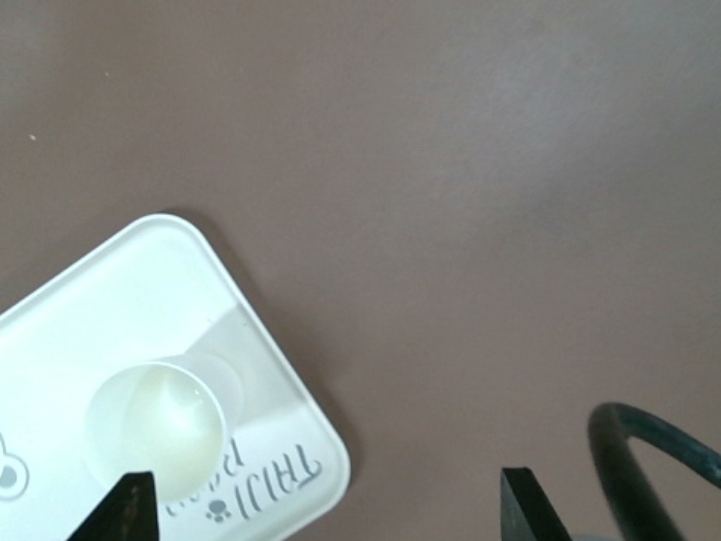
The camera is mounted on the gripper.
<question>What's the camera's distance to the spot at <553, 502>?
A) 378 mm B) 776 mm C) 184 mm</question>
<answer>A)</answer>
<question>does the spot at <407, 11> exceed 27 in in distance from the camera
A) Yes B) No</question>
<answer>B)</answer>
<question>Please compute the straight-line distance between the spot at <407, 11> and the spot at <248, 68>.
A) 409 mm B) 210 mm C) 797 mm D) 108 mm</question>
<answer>D)</answer>
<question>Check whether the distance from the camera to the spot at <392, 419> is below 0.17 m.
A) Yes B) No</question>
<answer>B)</answer>
